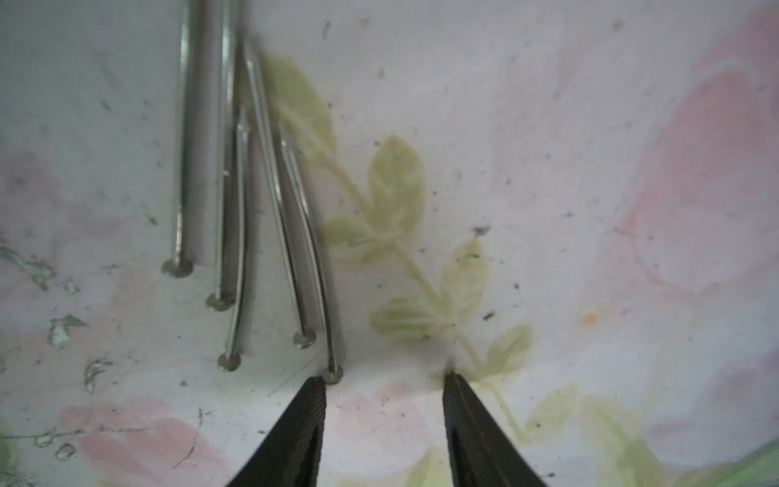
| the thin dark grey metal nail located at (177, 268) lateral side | left |
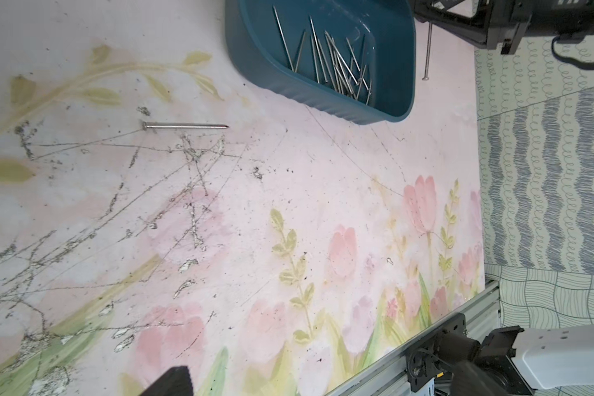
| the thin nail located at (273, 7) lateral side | left |
